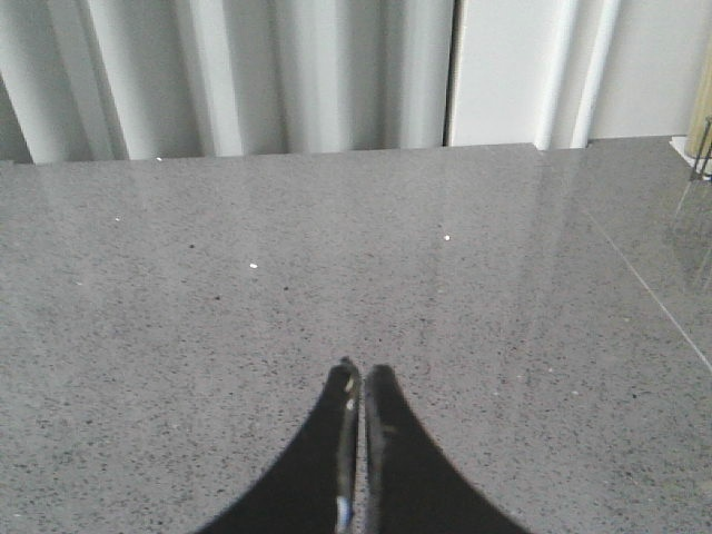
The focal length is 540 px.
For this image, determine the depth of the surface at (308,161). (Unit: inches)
27.9 in.
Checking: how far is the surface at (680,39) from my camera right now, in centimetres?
67.1 cm.
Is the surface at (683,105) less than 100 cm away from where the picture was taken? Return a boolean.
True
